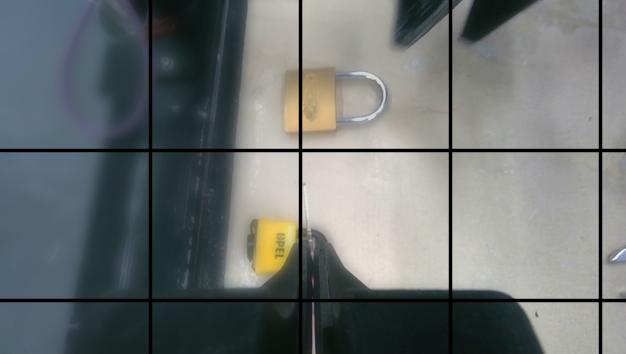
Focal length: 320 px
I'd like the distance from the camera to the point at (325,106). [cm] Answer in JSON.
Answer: {"answer_cm": 30.7}
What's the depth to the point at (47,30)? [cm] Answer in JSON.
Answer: {"answer_cm": 37.8}
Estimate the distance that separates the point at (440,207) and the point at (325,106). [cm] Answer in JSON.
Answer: {"answer_cm": 14.2}
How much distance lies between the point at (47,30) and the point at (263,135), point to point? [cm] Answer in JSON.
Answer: {"answer_cm": 30.4}
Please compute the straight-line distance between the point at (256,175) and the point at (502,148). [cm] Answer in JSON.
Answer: {"answer_cm": 23.5}
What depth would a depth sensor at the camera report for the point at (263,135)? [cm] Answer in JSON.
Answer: {"answer_cm": 32.7}
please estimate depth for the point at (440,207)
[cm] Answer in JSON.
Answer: {"answer_cm": 29.0}
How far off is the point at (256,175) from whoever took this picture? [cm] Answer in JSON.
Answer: {"answer_cm": 31.9}
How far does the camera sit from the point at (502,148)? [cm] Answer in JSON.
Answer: {"answer_cm": 29.5}
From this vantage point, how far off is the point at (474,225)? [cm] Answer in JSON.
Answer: {"answer_cm": 28.3}
